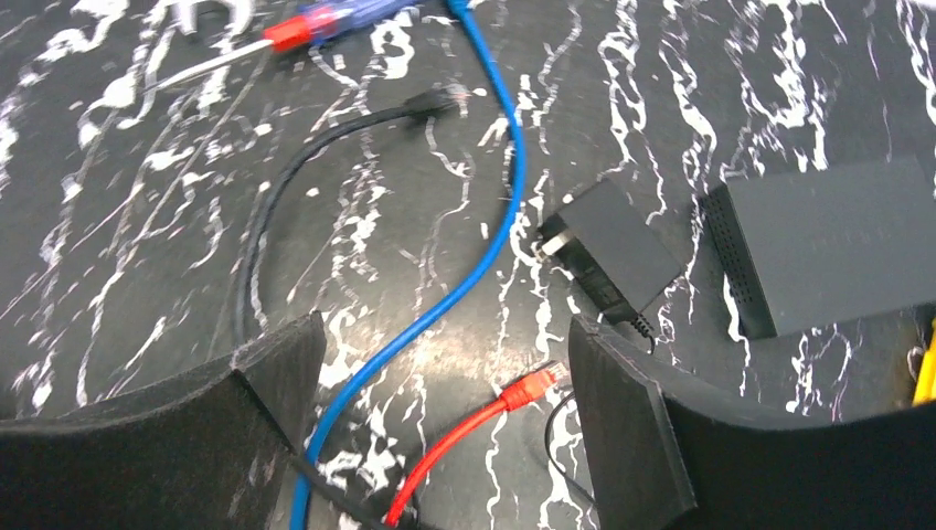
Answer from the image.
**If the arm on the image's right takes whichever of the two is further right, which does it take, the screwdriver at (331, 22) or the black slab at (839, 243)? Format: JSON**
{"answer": "the black slab"}

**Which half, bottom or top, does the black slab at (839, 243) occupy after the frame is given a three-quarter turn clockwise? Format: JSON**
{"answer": "top"}

